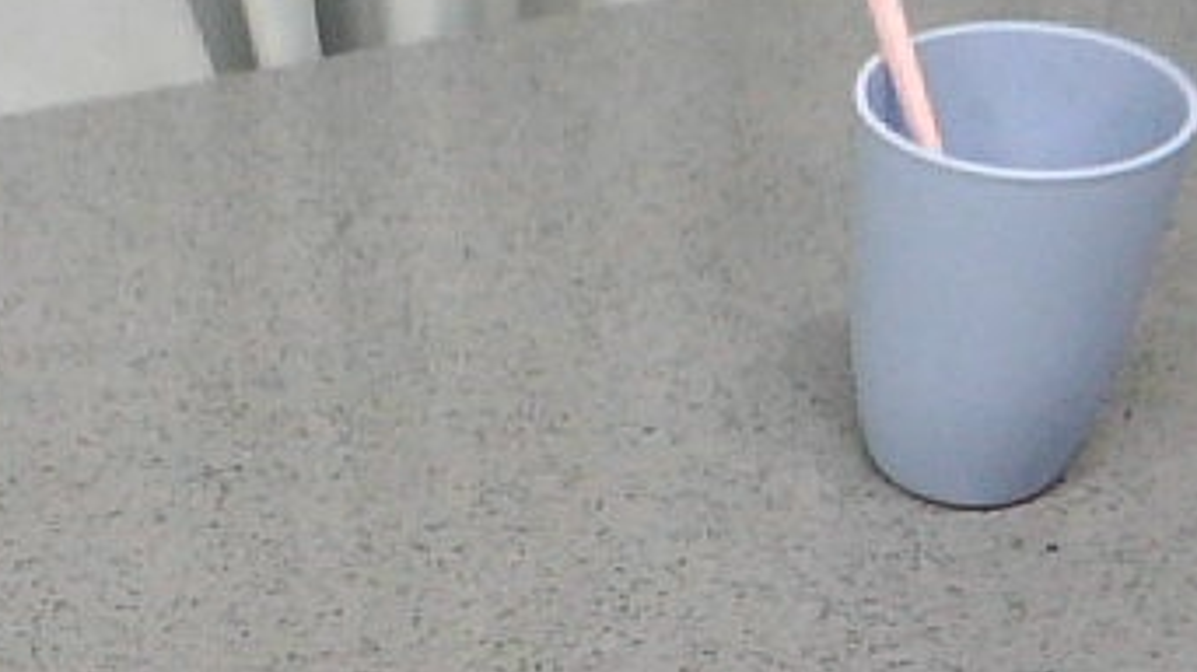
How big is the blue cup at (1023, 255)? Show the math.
Actual size: about 11.9 cm
Edges: (1016, 497), (1031, 21)
Size in the image = sqrt((1031 - 1016)^2 + (497 - 21)^2) = 476 px
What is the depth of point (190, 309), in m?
0.549
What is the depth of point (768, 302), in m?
0.536
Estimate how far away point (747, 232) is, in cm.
56.8
